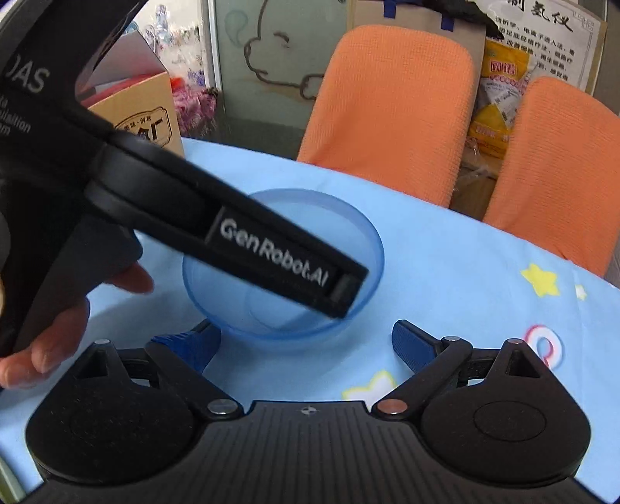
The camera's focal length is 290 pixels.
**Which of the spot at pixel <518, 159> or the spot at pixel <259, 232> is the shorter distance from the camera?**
The spot at pixel <259, 232> is the nearer one.

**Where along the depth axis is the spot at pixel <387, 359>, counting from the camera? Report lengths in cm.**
Depth: 14.2 centimeters.

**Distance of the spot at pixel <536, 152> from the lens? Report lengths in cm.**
It's roughly 45.7 centimeters from the lens.

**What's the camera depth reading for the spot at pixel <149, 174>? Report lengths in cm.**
Around 5.5 centimeters.

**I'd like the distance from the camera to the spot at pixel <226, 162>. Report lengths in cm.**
Roughly 28.2 centimeters from the viewpoint.

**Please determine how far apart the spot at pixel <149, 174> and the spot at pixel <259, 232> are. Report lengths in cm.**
About 3.2 centimeters, straight-line.

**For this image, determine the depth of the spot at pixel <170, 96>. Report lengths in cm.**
Roughly 23.8 centimeters.

